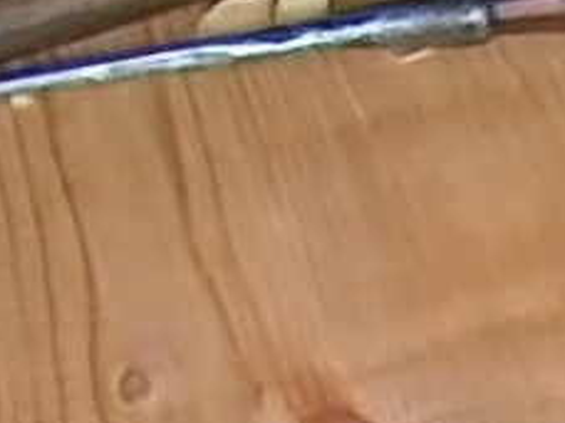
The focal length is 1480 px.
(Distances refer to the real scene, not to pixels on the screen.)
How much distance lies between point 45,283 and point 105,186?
25mm

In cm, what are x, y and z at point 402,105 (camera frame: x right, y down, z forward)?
(2.5, -2.2, 30.7)

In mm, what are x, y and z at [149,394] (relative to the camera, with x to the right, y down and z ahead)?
(-25, 34, 274)

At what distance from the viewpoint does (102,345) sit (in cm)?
27.8

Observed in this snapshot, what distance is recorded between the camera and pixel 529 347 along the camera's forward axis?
10.93 inches

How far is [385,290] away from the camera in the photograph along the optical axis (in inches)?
11.18

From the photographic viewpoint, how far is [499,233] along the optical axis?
29.0 cm

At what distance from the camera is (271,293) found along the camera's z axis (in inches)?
11.22

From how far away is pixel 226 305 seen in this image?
0.932 ft

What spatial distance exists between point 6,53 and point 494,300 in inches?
4.42

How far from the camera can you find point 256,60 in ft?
1.009

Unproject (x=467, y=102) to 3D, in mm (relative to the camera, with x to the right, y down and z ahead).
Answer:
(38, -22, 307)

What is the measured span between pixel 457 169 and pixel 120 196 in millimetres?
68

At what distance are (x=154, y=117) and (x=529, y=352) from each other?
89 mm

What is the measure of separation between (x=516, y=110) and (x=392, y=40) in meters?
0.029

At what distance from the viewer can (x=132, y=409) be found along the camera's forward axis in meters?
0.272

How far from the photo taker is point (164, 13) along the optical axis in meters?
0.314
